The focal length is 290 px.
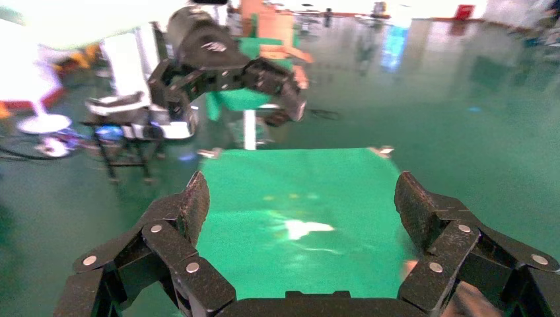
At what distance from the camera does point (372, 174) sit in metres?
0.947
